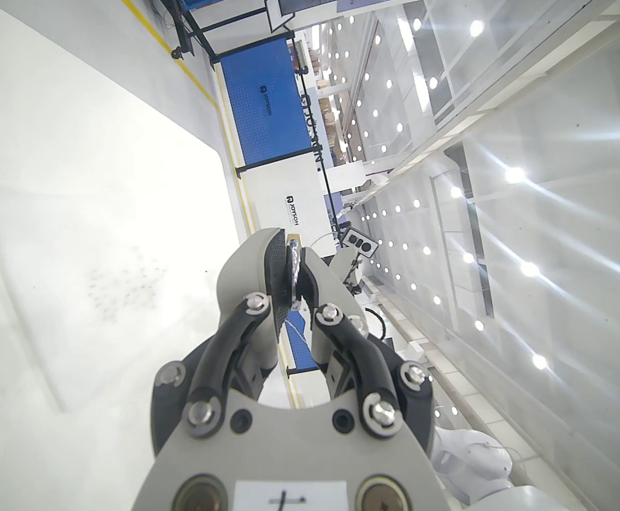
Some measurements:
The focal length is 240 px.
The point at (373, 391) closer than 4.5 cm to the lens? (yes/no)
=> No
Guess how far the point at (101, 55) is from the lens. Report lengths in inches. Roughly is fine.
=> From where the picture was taken, the point at (101, 55) is about 45 in away.
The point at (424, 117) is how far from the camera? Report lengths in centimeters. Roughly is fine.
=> The range from the camera to the point at (424, 117) is 697 cm.
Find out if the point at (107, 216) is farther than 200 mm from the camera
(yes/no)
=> Yes
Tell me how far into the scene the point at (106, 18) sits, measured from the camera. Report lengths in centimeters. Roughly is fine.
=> The point at (106, 18) appears at a camera distance of 121 cm.
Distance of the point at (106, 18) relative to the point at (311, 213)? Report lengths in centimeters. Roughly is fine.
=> In the real scene, the point at (311, 213) and the point at (106, 18) are separated by 261 cm, point to point.
